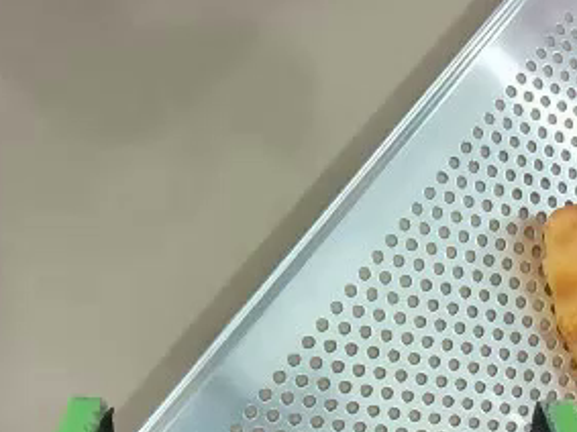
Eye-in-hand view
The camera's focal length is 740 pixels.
What's the distance from my viewpoint to the tray at (349, 298)?
A) 0.545 m
B) 0.268 m
Answer:
B) 0.268 m
the depth at pixel (202, 390)?
A) 0.255 m
B) 0.544 m
C) 0.372 m
D) 0.794 m
Answer:
A) 0.255 m
Distance of pixel (141, 121) from camera < 0.5 m?
A) Yes
B) No
Answer:
A) Yes
Give me the range from the camera to pixel (531, 159).
A) 0.873 m
B) 0.500 m
C) 1.525 m
D) 0.287 m
Answer:
D) 0.287 m
Distance from camera to pixel (78, 288): does it exceed 0.4 m?
A) No
B) Yes
Answer:
A) No
Between the tray at (349, 298) and pixel (141, 121), what's the distance?
A) 0.053 m
B) 0.100 m
C) 0.189 m
D) 0.028 m
Answer:
B) 0.100 m
